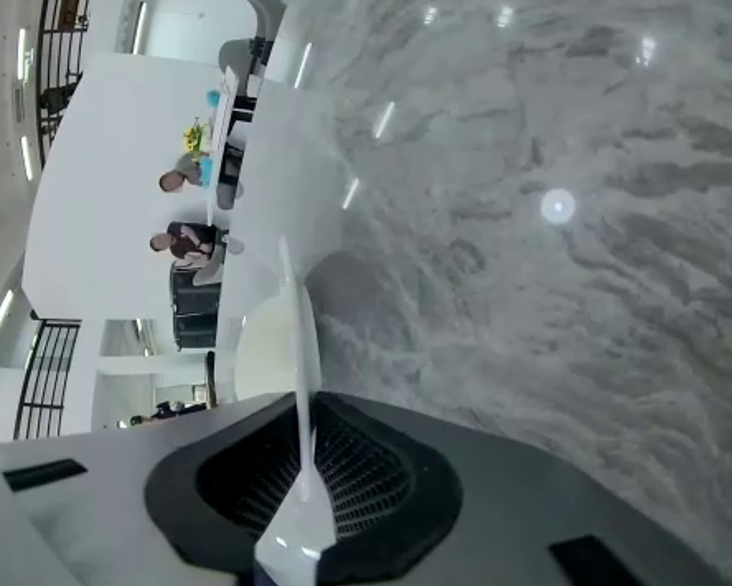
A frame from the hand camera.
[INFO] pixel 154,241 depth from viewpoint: 7.1ft
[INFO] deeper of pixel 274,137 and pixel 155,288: pixel 155,288
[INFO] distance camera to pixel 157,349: 13.8ft
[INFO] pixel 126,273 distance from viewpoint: 8.2ft
